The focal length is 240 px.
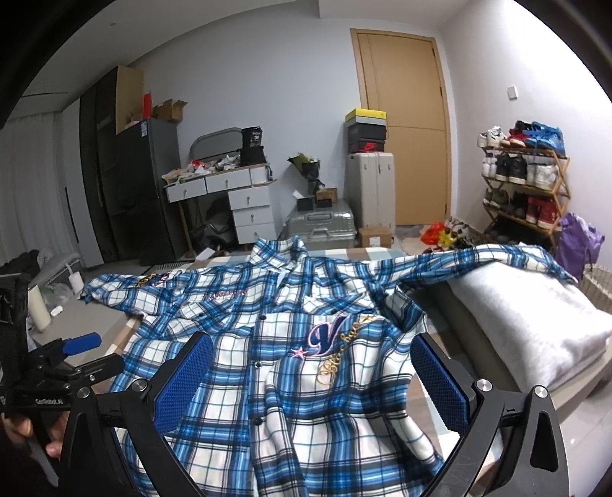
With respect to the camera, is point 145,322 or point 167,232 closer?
point 145,322

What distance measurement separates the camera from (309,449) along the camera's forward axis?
0.20 metres

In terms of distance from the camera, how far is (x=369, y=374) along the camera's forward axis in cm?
25.4

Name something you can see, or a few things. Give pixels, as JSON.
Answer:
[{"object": "grey pillow", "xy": [528, 317]}]

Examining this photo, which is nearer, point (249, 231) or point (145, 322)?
point (145, 322)

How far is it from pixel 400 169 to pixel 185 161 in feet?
6.78

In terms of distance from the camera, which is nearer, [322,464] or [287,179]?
[322,464]

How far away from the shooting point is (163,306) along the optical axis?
47.2 centimetres

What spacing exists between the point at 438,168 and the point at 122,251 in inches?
127.89

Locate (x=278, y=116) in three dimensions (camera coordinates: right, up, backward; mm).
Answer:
(-296, 1345, -1790)

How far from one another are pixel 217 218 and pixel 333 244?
3.328 ft

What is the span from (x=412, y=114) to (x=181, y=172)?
211.5 centimetres

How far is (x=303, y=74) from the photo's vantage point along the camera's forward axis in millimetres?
1625

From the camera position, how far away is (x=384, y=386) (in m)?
0.22

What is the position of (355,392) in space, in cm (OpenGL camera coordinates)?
(5.0, -14.4, -24.0)

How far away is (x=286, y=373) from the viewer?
293mm

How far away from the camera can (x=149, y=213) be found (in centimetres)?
167.2

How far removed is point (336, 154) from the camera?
6.293ft
